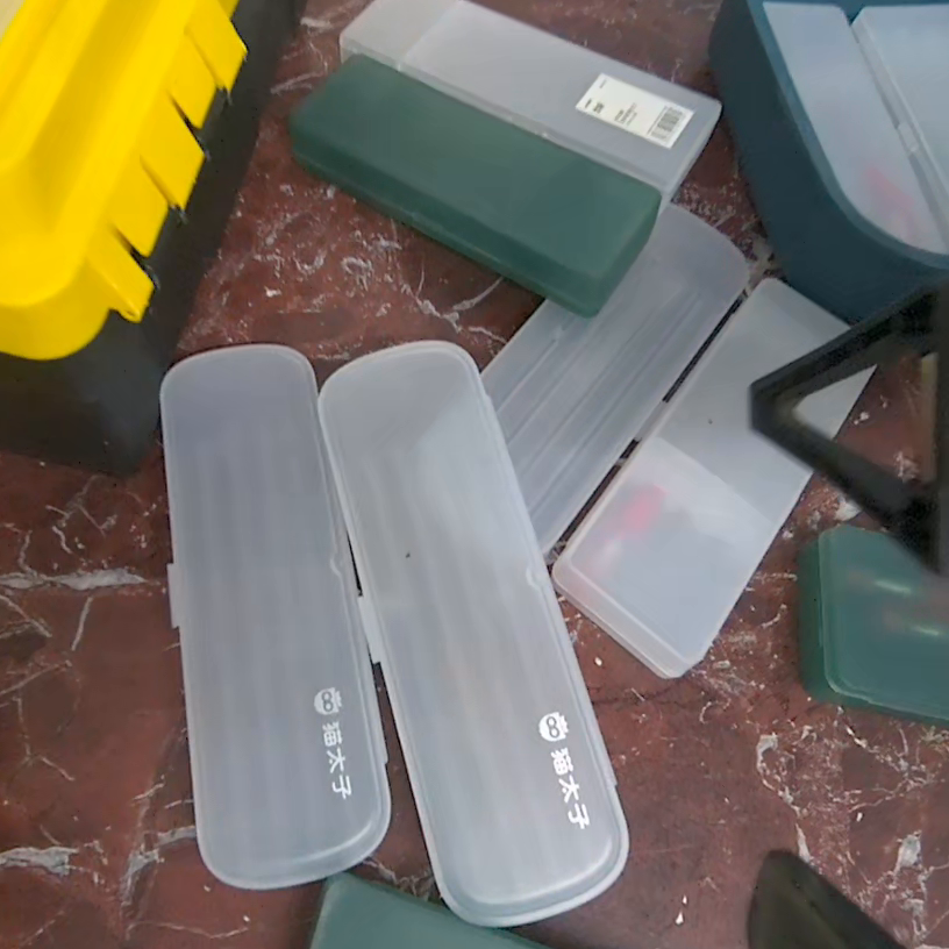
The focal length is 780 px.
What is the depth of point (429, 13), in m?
0.47
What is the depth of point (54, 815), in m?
0.31
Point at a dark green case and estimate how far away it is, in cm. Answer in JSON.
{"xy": [544, 216], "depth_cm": 39.2}
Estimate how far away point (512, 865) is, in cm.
28.9
